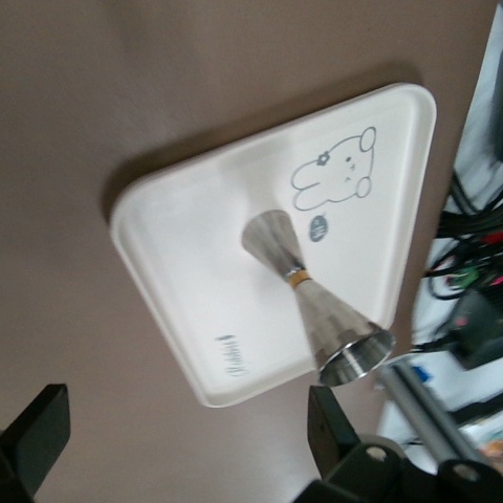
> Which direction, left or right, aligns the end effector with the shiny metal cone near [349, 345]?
Right
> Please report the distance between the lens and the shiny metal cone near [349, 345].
21.0 cm
